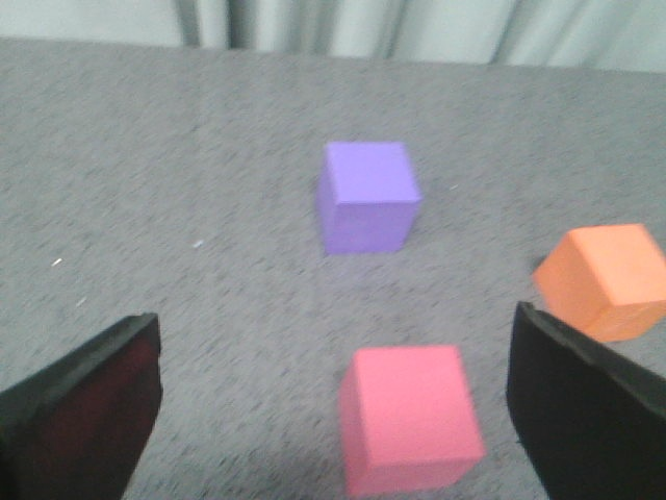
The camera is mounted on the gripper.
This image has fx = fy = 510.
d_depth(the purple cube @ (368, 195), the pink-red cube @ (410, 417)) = 9.4 cm
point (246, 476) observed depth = 28.6 cm
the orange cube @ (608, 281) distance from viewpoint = 33.5 cm
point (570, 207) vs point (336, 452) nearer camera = point (336, 452)
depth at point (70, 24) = 50.6 cm
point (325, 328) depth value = 35.0 cm
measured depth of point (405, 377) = 27.2 cm
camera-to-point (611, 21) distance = 59.6 cm
